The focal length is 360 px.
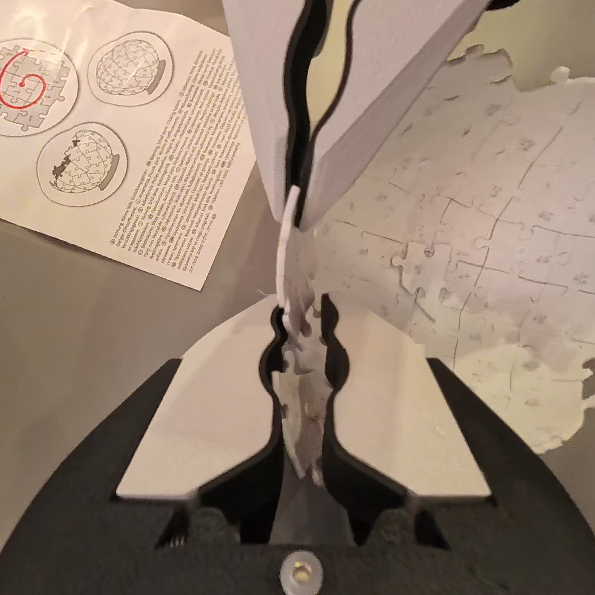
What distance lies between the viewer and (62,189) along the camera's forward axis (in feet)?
0.667

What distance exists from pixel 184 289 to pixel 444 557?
17.1 centimetres

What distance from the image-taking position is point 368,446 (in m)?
0.068

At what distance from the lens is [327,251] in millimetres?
159

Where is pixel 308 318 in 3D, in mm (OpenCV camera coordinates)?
(4, 8, 121)

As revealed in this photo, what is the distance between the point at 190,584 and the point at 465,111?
0.163 metres

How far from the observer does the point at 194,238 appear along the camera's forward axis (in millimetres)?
199

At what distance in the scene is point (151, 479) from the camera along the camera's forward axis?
6.3 centimetres

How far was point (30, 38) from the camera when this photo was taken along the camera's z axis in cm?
22.7

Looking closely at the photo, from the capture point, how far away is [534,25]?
23.9 cm

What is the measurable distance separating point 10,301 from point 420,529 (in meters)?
0.217

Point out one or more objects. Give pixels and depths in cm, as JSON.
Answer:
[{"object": "puzzle shell", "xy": [524, 250], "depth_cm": 15.6}]

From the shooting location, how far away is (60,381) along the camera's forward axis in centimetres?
17.9

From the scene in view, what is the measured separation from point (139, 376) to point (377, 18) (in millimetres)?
172

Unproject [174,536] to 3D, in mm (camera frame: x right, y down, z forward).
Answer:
(-21, 41, 58)
